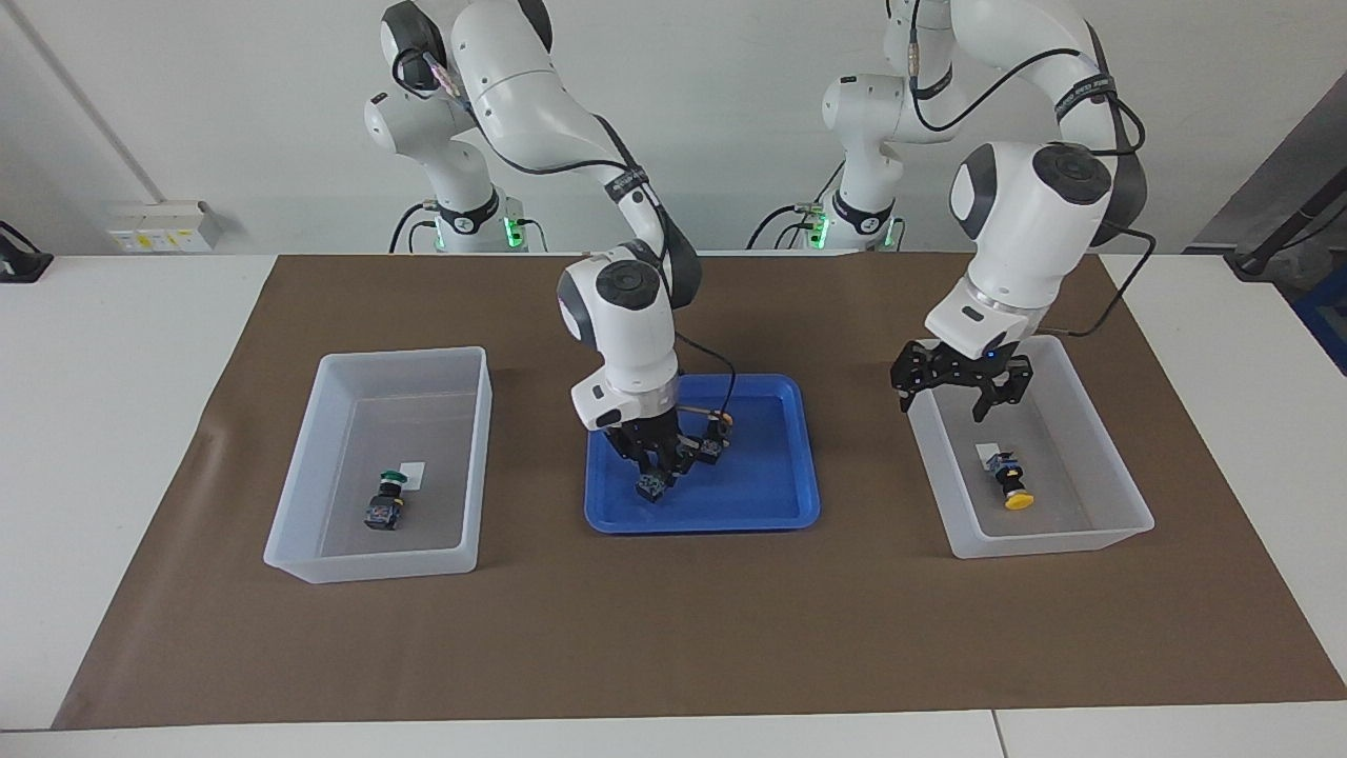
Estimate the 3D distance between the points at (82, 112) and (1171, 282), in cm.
248.9
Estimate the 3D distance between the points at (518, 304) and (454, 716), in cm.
66.7
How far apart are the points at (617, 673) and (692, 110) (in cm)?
139.8
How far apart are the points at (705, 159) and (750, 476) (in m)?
1.15
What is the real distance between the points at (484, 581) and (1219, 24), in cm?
204.2
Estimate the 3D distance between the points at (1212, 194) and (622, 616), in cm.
227.2
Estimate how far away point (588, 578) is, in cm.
87.6
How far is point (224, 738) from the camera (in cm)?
75.9
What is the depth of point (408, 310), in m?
1.15
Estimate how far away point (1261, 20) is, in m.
1.55
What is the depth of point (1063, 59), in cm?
69.5
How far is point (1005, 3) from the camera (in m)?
0.69
